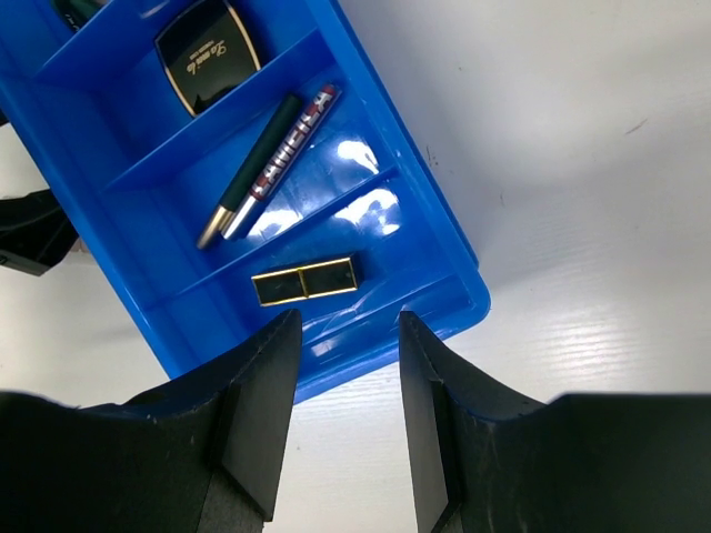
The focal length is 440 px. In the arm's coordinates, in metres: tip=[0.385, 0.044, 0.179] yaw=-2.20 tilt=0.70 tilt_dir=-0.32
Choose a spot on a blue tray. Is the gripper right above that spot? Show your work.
Blue tray: pixel (139, 172)
Where the gripper would land: (415, 246)
Gap right in the picture ≈ -0.171 m
Gap up in the picture ≈ 0.049 m
Picture right, in the arm's axes = (cos(yaw), sin(yaw)) = (cos(-2.20), sin(-2.20)) = (-0.589, -0.808)
Picture up, in the arm's axes = (-sin(yaw), cos(yaw)) = (0.808, -0.589)
Move = gap right × picture right + gap up × picture up = -0.171 × (-0.589, -0.808) + 0.049 × (0.808, -0.589) = (0.140, 0.109) m
Goal = tip + move = (0.385, 0.044) + (0.140, 0.109) = (0.525, 0.153) m
Length of the move = √(0.140² + 0.109²) = 0.177 m
Lined up (within 0.02 m)? 0.177 ≥ 0.02, so no
